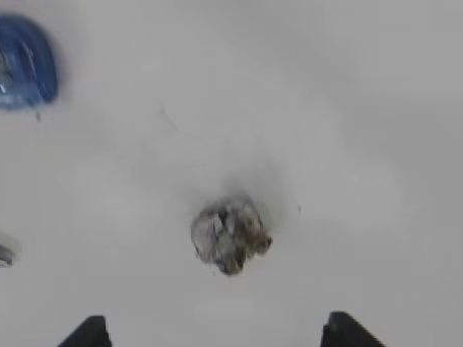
> Do I correct left or right to get aligned with the blue pencil sharpener?
To grasp the blue pencil sharpener, the jaws have to slide left.
> How far ahead of the fingertips, along the approach axis, is the blue pencil sharpener in cm?
Along where the gripper points, the separation between its tips and the blue pencil sharpener is 11.4 centimeters.
